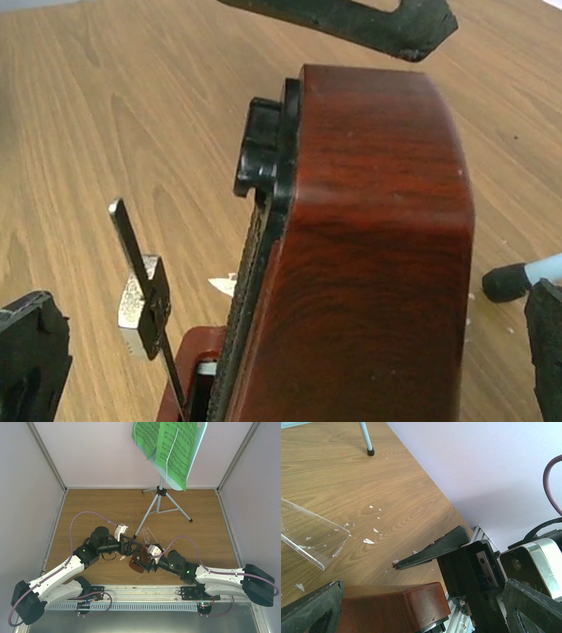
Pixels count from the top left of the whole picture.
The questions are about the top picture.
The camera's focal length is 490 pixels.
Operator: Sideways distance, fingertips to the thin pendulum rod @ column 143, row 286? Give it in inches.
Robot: Left: 1.1 inches.
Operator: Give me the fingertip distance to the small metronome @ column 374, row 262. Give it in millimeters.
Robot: 36 millimeters.
